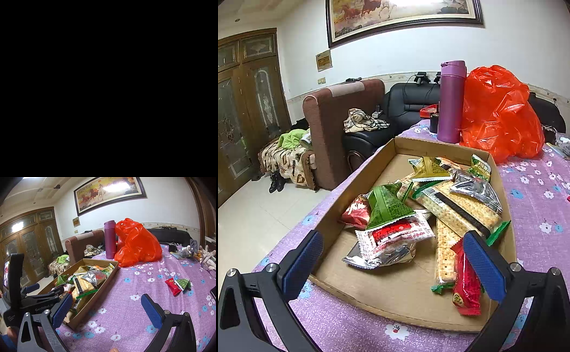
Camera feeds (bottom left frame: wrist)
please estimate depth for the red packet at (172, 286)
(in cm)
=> Close to 18.4cm.
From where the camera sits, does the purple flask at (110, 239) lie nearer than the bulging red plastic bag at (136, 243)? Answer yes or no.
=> no
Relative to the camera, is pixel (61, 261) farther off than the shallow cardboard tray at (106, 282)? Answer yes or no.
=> yes
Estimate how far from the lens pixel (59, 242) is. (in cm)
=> Roughly 284.8cm.
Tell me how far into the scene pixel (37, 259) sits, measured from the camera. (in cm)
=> Looks like 213.6cm.
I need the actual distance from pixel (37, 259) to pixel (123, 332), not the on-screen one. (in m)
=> Around 3.207m, point to point.
